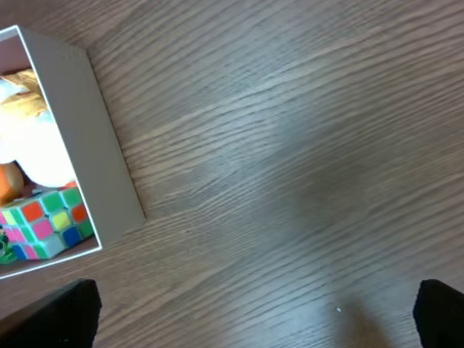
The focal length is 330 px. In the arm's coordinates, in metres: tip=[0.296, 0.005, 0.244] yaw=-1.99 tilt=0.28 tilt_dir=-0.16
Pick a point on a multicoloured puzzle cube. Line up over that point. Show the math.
Multicoloured puzzle cube: pixel (45, 221)
Going straight down, the gripper lands at: (271, 173)
Error right in the picture ~ -0.210 m
Error up in the picture ~ -0.041 m
Picture right, in the arm's axes = (cos(yaw), sin(yaw)) = (cos(-1.99), sin(-1.99)) = (-0.407, -0.913)
Picture up, in the arm's axes = (-sin(yaw), cos(yaw)) = (0.913, -0.407)
Move = error right * picture right + error up * picture up = -0.210 * (-0.407, -0.913) + (-0.041) * (0.913, -0.407) = (0.048, 0.208) m
Target = tip + move = (0.296, 0.005) + (0.048, 0.208) = (0.344, 0.213) m
Length of the move = sqrt(0.048**2 + 0.208**2) = 0.213 m
Lined up to begin with (within 0.02 m)? 0.213 >= 0.02, so no
